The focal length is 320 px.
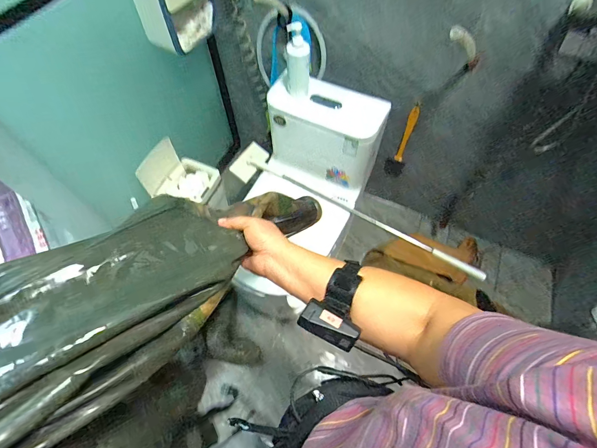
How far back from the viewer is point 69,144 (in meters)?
1.00

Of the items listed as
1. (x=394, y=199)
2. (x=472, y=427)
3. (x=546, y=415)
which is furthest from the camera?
(x=394, y=199)

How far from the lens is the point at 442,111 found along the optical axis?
4.011 ft

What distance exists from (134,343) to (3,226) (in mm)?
1926

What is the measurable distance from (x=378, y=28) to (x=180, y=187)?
97.8 cm

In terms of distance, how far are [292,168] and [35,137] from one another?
31.63 inches

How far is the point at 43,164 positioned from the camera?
0.94 m

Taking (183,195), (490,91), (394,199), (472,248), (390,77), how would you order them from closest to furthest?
(490,91) → (390,77) → (183,195) → (472,248) → (394,199)

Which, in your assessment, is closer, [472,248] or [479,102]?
[479,102]

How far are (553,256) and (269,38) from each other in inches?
55.91

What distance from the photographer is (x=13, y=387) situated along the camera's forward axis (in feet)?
0.88

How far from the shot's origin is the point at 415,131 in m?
1.37

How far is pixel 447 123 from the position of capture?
4.136ft

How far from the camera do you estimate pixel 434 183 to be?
1.52m

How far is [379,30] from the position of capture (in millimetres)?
1074

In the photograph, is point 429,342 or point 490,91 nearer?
point 429,342

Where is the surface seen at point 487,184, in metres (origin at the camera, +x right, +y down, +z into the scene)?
(0.779, -0.163, 1.291)

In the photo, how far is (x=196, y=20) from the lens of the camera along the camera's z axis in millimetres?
1109

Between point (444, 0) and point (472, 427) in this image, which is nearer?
point (472, 427)

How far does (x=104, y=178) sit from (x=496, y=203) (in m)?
1.52

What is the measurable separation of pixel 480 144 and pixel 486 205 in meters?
0.29

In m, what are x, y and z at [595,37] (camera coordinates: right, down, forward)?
(0.619, -0.387, 0.655)

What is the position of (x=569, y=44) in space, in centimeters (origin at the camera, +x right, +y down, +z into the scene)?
(61.3, -40.5, 71.2)
